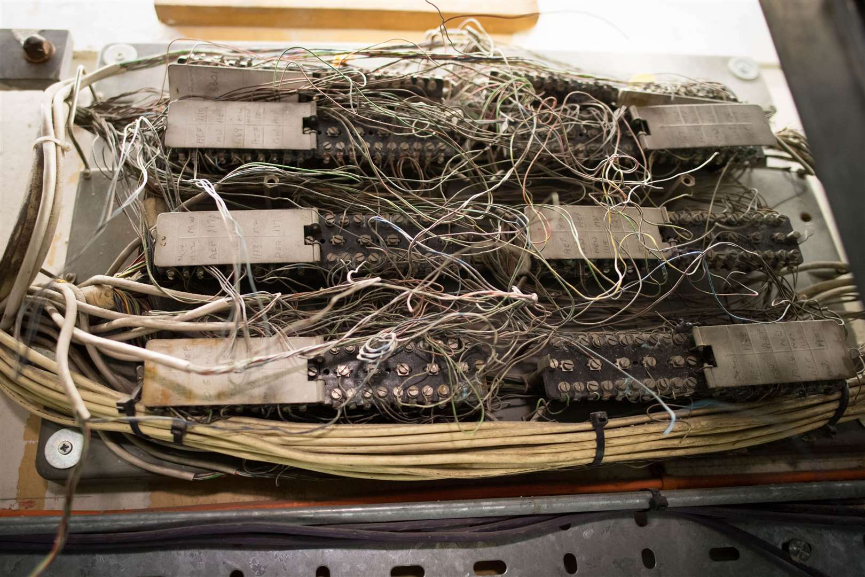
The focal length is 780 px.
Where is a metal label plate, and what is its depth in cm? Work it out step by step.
Location: (229, 383)
Opposite edges: (144, 374), (323, 381)
Span in pixels = sqrt((323 - 144)**2 + (381 - 374)**2) = 179 px
Real span ~ 8.7 cm
Depth = focal length * real span / span in pixels = 780 * 8.7 / 179 = 37.9 cm
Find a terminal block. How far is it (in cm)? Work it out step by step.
Location: (696, 361)
Opposite edges: (538, 369), (849, 356)
Span in pixels = sqrt((849 - 538)**2 + (369 - 356)**2) = 311 px
Real span ~ 16.8 cm
Depth = focal length * real span / span in pixels = 780 * 16.8 / 311 = 42.1 cm
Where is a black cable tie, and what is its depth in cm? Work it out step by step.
Location: (598, 431)
Opposite edges: (596, 466), (599, 411)
Span in pixels = sqrt((599 - 596)**2 + (466 - 411)**2) = 55 px
Real span ~ 2.9 cm
Depth = focal length * real span / span in pixels = 780 * 2.9 / 55 = 41.1 cm
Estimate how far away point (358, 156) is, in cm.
45.5
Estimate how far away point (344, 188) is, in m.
0.454
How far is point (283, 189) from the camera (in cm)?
45.3
